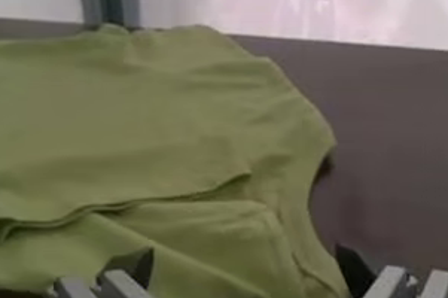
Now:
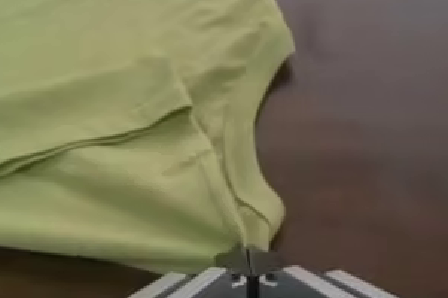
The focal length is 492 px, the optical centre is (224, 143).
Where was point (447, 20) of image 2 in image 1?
out of view
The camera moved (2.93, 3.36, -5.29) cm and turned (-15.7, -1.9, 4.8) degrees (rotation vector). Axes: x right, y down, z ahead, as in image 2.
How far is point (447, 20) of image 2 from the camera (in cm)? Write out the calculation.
Same point in image 1: out of view, so can't triangulate
Depth by eye ≈ 38.0 cm
